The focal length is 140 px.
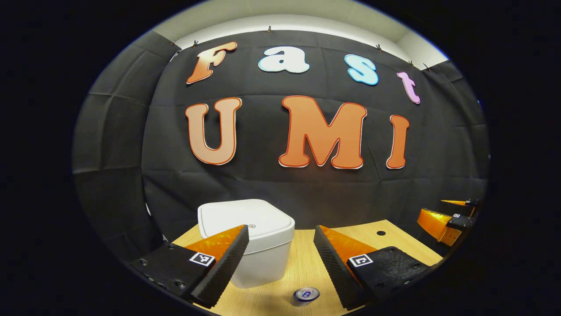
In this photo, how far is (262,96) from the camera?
0.522 metres

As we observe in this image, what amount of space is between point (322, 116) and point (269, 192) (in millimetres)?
420

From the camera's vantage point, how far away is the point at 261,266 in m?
0.256

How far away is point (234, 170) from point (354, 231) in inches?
27.60

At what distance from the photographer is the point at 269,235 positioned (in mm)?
250

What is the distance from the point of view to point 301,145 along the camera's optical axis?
0.540 metres

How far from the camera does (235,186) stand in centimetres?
59.9

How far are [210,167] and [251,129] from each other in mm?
272

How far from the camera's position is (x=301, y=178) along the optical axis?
57.1cm

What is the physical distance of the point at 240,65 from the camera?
1.689 feet

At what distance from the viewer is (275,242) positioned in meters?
0.257

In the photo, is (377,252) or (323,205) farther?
(323,205)

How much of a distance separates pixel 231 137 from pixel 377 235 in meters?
0.886

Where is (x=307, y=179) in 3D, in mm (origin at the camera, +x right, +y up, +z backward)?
(112, -82, -570)

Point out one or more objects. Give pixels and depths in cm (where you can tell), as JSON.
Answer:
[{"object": "wooden desktop", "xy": [302, 258], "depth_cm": 43.3}, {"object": "white square garbage bin", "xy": [254, 245], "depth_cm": 23.2}, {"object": "pop can", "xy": [306, 294]}]

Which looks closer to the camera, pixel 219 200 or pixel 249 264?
pixel 249 264

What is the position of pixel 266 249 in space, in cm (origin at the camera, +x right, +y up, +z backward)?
(-3.2, -21.9, -25.1)

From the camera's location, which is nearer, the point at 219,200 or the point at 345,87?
the point at 345,87
